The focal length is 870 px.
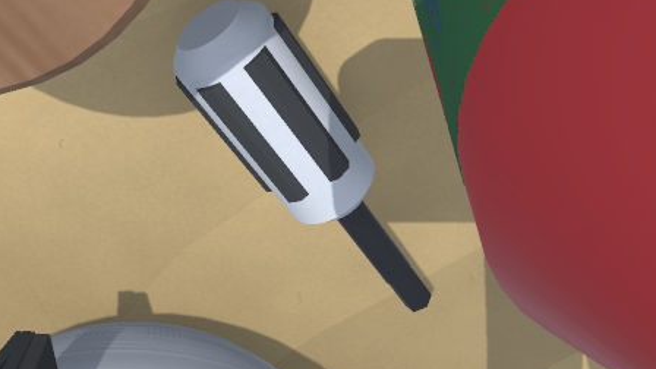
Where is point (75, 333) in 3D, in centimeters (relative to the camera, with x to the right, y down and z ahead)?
(-4.9, 2.9, 16.7)

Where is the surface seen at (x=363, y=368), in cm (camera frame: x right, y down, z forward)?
(0.8, 4.3, 20.4)

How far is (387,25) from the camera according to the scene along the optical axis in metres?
0.146

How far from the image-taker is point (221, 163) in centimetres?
16.3

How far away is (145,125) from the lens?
15.6cm

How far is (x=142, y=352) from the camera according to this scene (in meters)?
0.156

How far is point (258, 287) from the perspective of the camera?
0.606 ft

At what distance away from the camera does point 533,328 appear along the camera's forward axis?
0.199m

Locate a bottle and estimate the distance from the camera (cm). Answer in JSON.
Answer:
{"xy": [631, 158], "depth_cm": 6.1}

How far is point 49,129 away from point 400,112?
0.063m

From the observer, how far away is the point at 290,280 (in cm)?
18.4

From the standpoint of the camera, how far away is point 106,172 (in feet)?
0.532

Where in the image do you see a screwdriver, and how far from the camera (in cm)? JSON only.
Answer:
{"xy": [287, 126], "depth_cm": 13.7}
